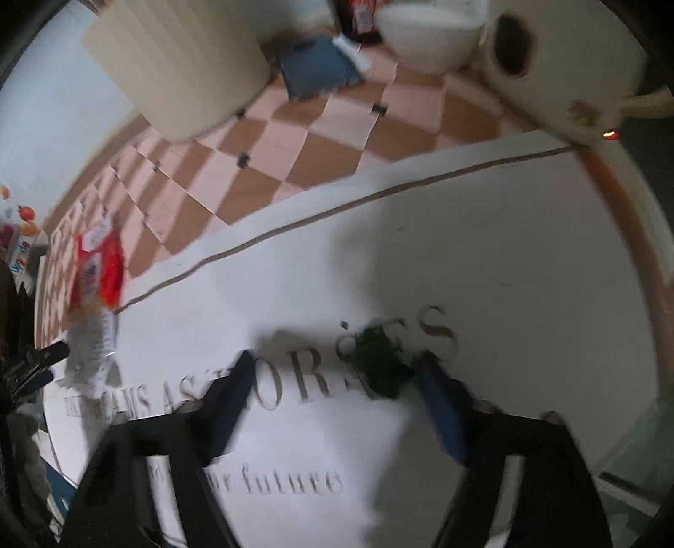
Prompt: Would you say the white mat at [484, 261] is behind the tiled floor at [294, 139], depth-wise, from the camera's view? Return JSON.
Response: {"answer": false}

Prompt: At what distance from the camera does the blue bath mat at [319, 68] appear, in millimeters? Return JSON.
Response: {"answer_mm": 191}

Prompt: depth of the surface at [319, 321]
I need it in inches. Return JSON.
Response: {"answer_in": 5.3}

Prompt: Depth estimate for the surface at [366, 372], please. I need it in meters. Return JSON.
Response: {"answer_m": 0.123}

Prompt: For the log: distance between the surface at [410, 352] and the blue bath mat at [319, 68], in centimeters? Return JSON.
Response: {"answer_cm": 26.5}

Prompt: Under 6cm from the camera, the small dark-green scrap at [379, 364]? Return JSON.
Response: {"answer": false}

